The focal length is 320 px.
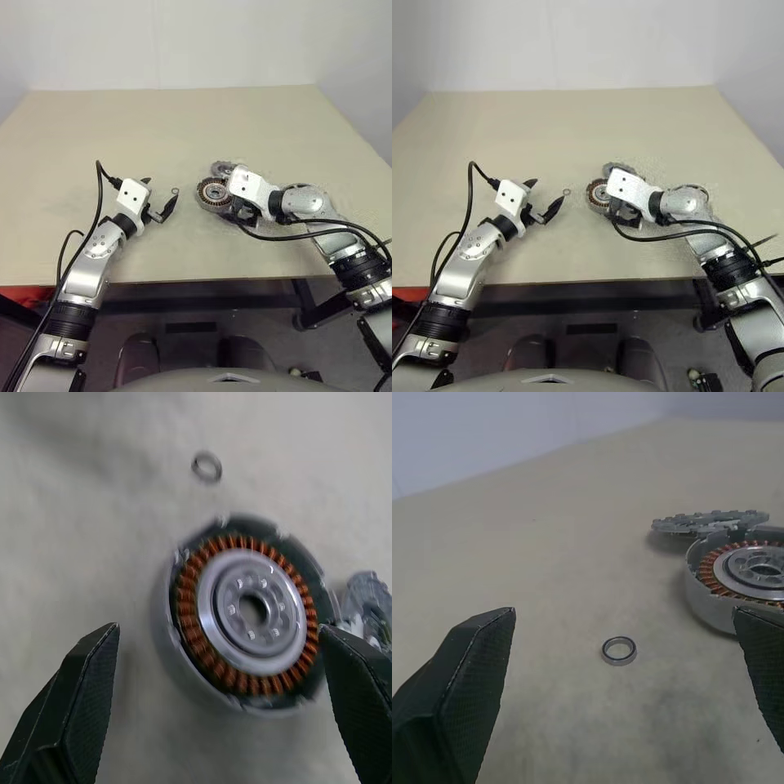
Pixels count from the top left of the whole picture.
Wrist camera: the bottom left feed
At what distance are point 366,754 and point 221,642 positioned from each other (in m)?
0.058

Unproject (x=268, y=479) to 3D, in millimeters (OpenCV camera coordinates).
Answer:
(43, -65, 192)

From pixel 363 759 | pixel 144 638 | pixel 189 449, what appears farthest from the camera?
pixel 189 449

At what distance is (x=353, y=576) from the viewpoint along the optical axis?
0.174 meters

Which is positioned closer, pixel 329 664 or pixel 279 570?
pixel 329 664

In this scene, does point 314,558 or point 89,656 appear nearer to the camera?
point 89,656

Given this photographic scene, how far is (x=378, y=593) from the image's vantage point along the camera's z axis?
0.574ft

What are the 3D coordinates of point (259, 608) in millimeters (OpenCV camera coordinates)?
(28, 9, 143)

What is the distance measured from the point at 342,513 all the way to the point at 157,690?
16.8 centimetres

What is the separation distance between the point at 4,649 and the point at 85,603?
31 millimetres

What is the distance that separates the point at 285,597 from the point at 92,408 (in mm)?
130

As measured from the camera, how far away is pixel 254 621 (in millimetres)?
139

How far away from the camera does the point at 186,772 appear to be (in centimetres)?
10.9

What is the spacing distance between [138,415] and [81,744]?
0.524 ft

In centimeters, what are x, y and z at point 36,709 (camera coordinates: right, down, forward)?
(-3.3, 2.5, 6.5)

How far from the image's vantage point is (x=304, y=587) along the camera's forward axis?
0.499 ft

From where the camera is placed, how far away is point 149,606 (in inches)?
5.13

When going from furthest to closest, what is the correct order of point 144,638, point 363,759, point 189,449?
point 189,449 > point 144,638 > point 363,759

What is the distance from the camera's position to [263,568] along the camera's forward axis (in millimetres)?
144

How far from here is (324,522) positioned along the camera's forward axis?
198 millimetres

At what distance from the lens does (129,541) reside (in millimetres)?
137

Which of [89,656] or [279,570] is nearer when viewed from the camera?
[89,656]

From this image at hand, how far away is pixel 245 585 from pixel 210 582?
17 millimetres
